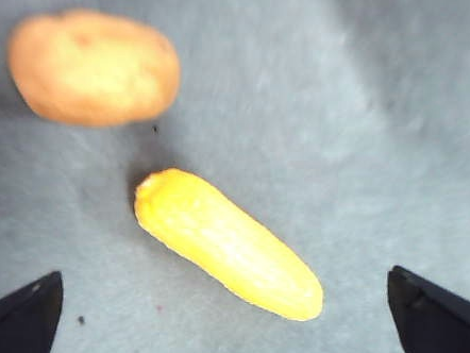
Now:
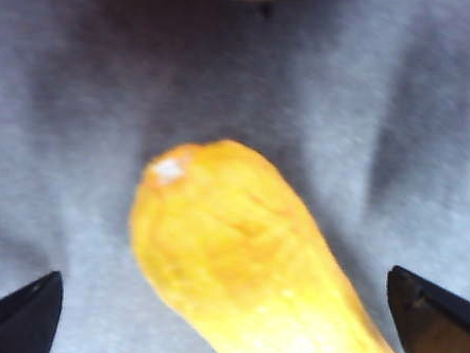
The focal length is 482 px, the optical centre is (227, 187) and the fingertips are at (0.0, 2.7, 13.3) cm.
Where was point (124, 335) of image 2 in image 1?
[153, 295]
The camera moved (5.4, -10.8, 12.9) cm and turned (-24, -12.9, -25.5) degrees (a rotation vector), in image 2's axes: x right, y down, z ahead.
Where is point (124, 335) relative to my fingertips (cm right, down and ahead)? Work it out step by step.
In image 1: (153, 295)
Lens distortion: small
With the camera's turn undone = (153, 295) rotated by (24, 12.9, 25.5) degrees = (266, 78)
Shift in y = 78 − 335 = -257 px
Pixels from centre = 78 − 187 = -109 px
Depth = (focal length × move down − pixels from centre × move ahead) ÷ shift = (482 × (-10.8) − (-109) × 12.9) ÷ (-257) = (-5205.6 − (-1406.1)) ÷ (-257) = -3799.5 ÷ (-257) = 14.8 cm
Right of the camera = (x − centre x) × depth ÷ focal length = (124 − 227) × 14.8 ÷ 482 = -3.2 cm
Down from the camera = (y − centre y) × depth ÷ focal length = (335 − 187) × 14.8 ÷ 482 = 4.5 cm
From the fingertips = (right, down, depth) − fingertips = (-3.2, 4.5, 14.8) − (0.0, 2.7, 13.3) = (-3.2, 1.8, 1.5) cm
Is that point where the fingertips would close? no
